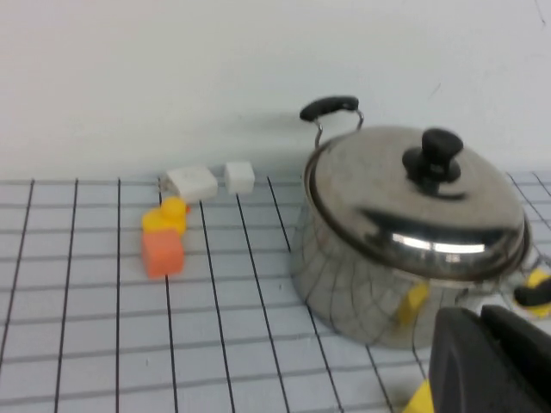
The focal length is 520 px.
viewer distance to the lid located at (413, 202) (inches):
18.0
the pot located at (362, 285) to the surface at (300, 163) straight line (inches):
12.0
